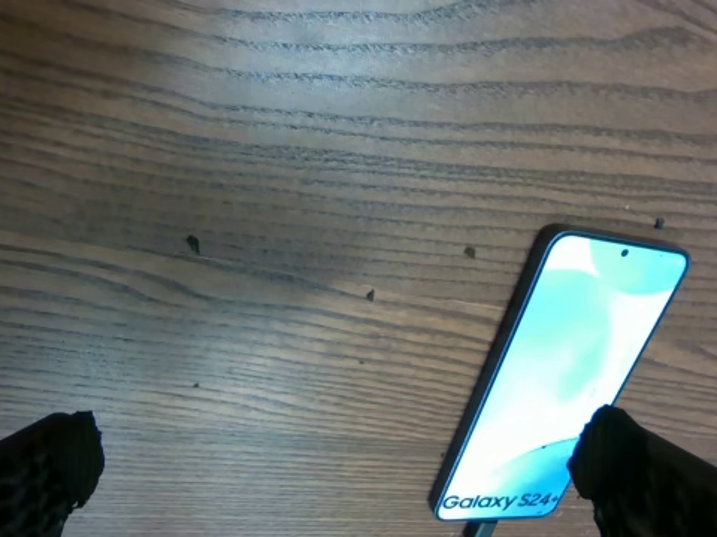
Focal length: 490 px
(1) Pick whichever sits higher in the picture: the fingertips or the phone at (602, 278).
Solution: the phone at (602, 278)
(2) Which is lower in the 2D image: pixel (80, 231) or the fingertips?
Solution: the fingertips
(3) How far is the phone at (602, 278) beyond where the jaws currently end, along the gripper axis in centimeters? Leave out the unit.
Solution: 10.8
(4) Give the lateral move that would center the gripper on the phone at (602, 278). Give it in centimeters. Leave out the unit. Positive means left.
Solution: -11.8
